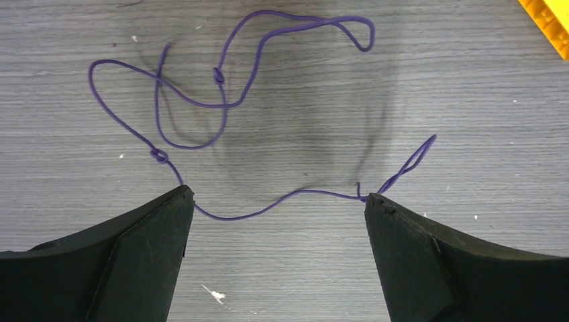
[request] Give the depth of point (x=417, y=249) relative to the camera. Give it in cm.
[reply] 9.0 cm
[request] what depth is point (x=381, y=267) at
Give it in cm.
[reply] 12.3 cm
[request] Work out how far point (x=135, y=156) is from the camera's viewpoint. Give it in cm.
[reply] 18.5 cm
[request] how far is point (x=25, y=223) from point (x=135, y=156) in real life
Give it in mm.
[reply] 105 mm
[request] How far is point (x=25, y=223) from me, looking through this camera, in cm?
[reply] 20.6 cm
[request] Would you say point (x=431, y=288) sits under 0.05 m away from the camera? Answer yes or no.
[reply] No
